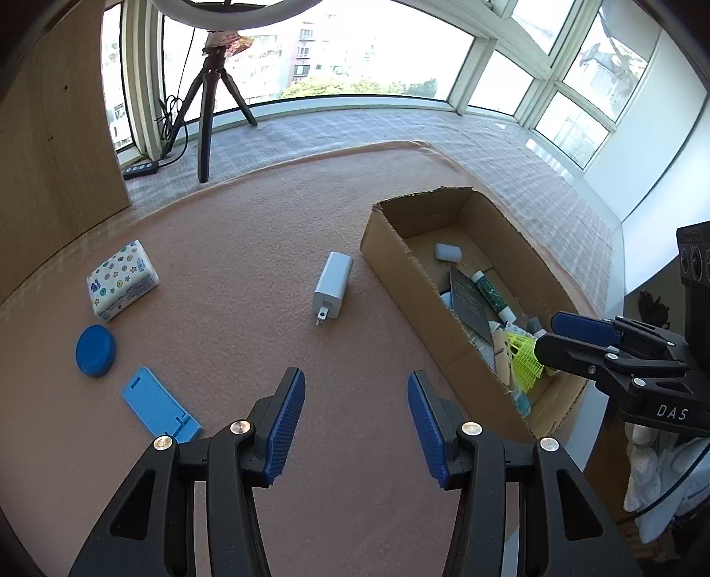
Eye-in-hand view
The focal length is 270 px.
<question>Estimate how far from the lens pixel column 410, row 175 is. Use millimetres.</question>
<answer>around 400 mm</answer>
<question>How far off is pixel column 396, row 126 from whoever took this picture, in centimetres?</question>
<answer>around 51.8 cm</answer>
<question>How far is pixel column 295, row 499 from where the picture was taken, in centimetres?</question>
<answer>around 16.3 cm</answer>
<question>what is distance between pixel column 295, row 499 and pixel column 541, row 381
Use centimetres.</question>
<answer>around 27.9 cm</answer>
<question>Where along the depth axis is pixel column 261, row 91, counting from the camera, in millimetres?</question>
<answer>around 396 mm</answer>
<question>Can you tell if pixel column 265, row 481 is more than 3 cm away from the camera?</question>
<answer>yep</answer>
